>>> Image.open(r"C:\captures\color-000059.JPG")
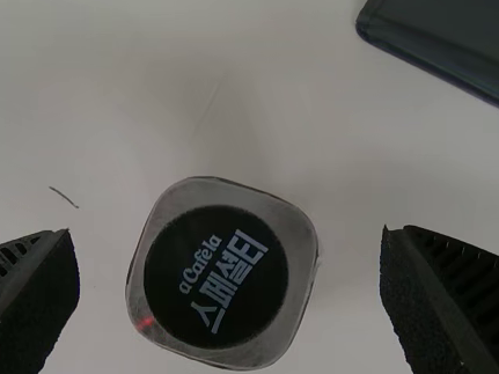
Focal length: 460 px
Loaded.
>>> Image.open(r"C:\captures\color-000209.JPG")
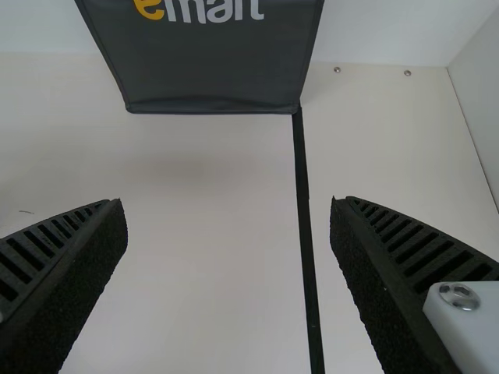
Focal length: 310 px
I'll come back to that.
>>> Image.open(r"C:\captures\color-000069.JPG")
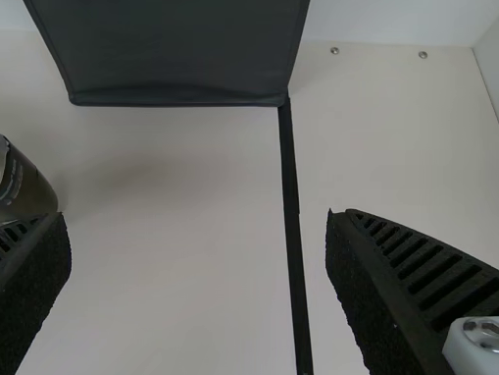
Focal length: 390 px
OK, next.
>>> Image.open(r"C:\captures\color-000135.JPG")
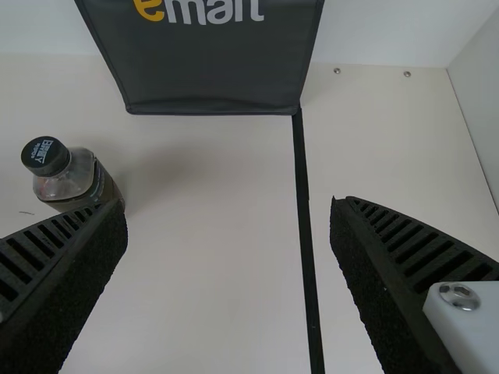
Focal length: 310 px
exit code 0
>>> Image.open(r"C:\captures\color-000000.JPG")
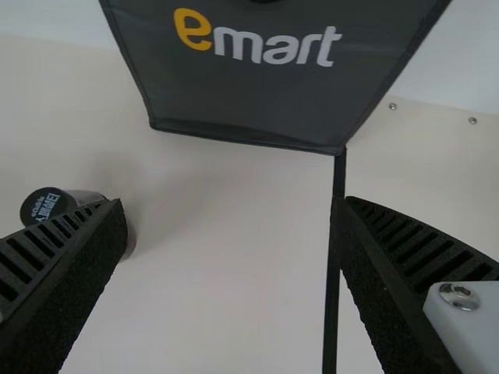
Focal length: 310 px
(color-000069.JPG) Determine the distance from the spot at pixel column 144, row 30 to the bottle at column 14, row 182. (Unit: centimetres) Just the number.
20.6
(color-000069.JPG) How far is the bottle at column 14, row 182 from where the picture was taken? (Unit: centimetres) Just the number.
32.3
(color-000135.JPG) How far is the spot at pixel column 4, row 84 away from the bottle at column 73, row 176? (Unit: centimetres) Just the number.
36.9
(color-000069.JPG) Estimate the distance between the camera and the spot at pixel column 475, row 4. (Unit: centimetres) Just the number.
57.1
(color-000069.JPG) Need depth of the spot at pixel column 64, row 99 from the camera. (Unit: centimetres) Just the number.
51.8
